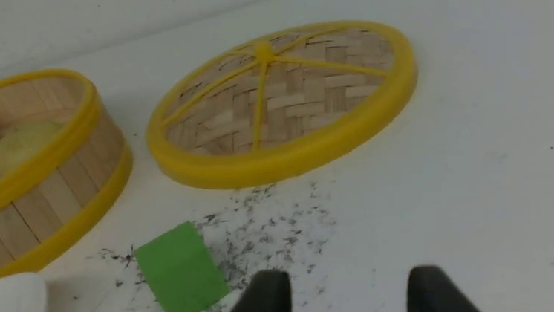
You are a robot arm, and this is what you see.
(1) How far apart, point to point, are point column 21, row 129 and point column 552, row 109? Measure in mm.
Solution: 368
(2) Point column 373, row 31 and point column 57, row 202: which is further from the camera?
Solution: point column 373, row 31
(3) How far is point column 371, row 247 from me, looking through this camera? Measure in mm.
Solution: 370
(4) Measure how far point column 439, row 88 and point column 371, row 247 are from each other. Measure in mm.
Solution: 168
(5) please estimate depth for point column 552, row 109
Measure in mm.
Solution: 418
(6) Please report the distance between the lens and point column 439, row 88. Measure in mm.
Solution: 486
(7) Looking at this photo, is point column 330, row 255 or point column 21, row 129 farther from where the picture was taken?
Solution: point column 21, row 129
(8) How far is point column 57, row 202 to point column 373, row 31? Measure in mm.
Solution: 280
